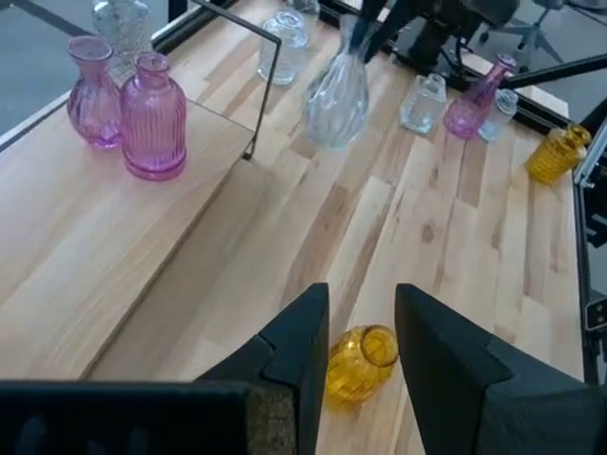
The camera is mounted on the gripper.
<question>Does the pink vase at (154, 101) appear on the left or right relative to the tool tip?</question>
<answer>left</answer>
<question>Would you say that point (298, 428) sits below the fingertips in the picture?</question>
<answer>yes</answer>
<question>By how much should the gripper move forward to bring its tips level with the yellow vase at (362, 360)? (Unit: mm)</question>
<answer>186 mm</answer>
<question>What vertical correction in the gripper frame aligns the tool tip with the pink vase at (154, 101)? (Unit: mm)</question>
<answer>up: 39 mm</answer>
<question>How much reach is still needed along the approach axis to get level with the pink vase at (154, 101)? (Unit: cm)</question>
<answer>29.8 cm</answer>
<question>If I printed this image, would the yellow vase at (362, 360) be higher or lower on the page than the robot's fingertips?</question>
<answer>lower</answer>
